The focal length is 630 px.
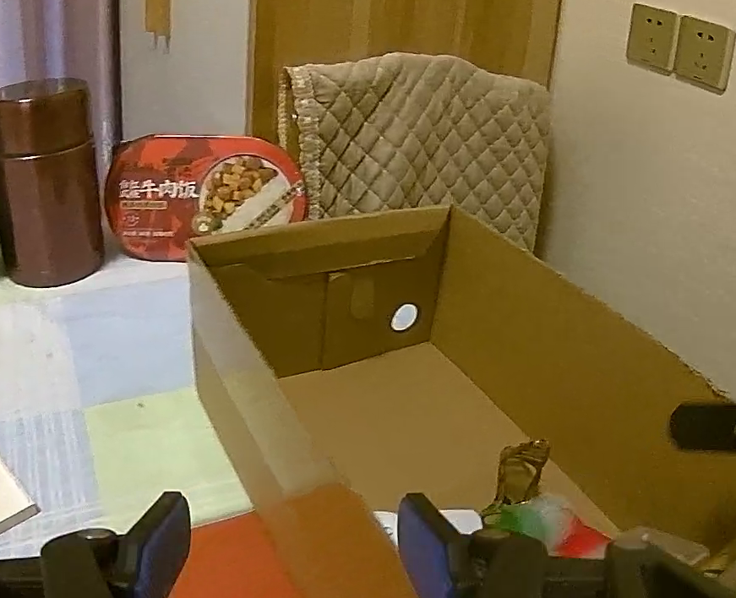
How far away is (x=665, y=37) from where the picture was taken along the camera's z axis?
2.467 feet

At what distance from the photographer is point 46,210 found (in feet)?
1.766

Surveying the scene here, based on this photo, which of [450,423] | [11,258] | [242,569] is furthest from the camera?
[11,258]

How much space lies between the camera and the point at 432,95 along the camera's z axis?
0.776m

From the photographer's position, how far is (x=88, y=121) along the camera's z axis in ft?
1.777

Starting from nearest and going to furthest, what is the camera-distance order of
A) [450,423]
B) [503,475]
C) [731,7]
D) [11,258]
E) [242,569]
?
1. [242,569]
2. [503,475]
3. [450,423]
4. [11,258]
5. [731,7]

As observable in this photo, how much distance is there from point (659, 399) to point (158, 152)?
0.501 m

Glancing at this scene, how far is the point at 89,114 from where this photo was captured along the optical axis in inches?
21.25

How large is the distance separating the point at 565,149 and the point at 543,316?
0.619m

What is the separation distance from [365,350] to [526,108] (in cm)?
51.5

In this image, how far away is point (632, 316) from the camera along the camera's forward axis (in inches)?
35.36

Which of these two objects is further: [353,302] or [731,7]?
[731,7]

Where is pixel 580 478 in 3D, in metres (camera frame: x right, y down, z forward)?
(0.149, 0.120, 0.409)

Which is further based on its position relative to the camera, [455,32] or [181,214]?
[455,32]

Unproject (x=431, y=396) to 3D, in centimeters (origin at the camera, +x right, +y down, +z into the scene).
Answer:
(4.9, 7.4, 48.5)

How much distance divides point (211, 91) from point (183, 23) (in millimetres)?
157

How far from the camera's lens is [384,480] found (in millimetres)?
402

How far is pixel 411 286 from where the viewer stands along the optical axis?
50.4 cm

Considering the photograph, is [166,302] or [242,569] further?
[166,302]

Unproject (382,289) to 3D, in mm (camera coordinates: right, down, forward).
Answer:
(11, -8, 489)

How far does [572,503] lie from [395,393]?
0.159 m

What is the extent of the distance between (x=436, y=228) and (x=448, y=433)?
0.154 m

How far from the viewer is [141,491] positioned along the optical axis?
0.367 meters
